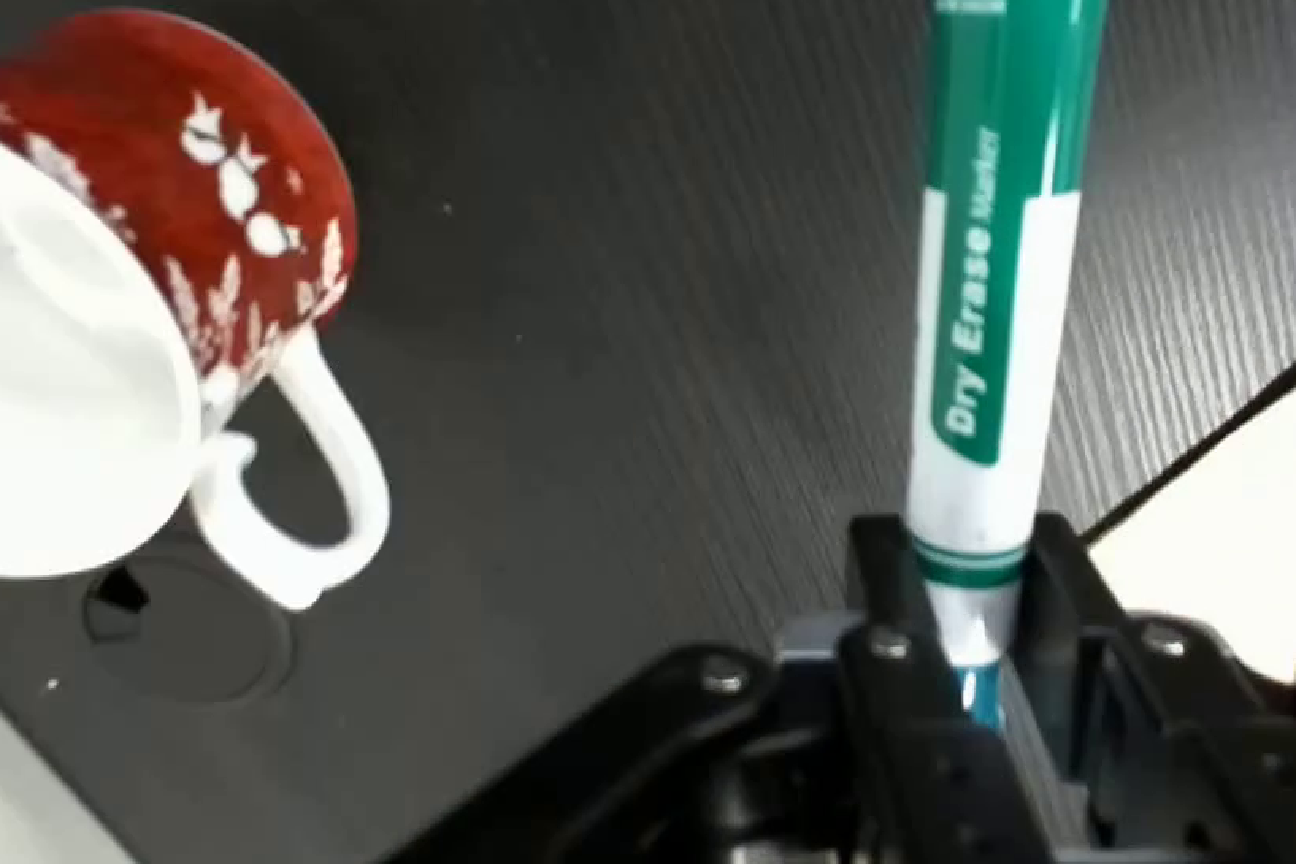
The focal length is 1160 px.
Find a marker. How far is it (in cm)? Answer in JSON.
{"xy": [1001, 238], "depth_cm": 13.0}
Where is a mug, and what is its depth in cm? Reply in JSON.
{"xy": [194, 176], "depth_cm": 21.9}
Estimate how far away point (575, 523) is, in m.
0.321
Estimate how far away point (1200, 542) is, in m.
0.314
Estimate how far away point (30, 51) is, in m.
0.232
